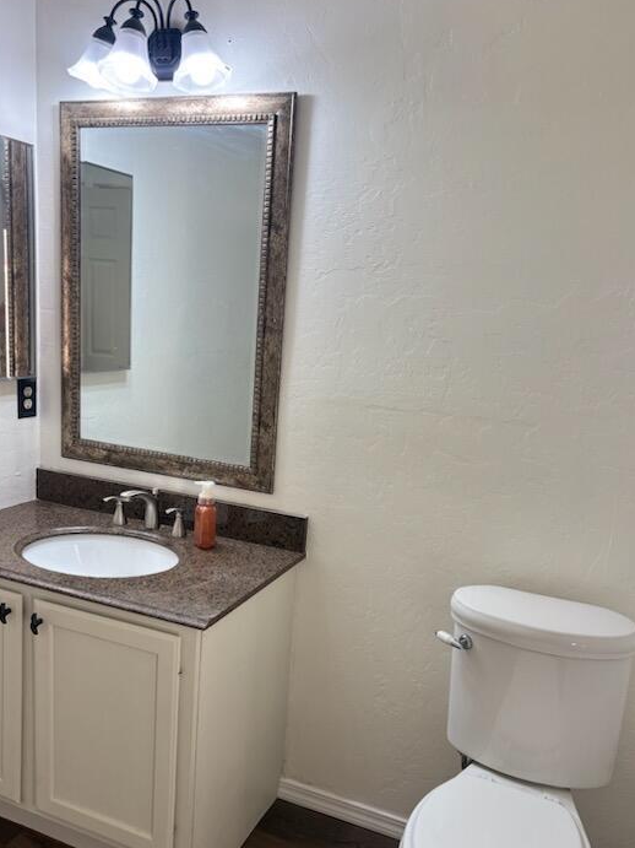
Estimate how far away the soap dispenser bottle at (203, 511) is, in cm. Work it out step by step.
Opposite edges: (206, 480), (204, 550)
Actual size ~ 18.7 cm
Apparent size = sqrt((206 - 204)**2 + (550 - 480)**2) = 70 px
Focal length ~ 740 px
Distance = focal length * actual size / apparent size = 740 * 18.7 / 70 = 197.7 cm
